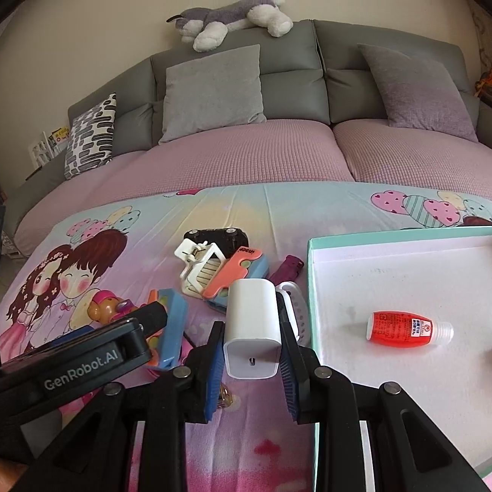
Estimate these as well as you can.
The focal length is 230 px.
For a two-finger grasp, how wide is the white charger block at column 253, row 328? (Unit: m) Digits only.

0.027

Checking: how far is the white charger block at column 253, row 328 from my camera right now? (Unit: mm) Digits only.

107

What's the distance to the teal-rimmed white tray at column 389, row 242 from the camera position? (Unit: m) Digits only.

0.197

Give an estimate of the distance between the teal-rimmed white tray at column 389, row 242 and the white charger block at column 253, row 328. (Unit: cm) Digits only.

17.0

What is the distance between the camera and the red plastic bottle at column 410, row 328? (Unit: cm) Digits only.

13.5

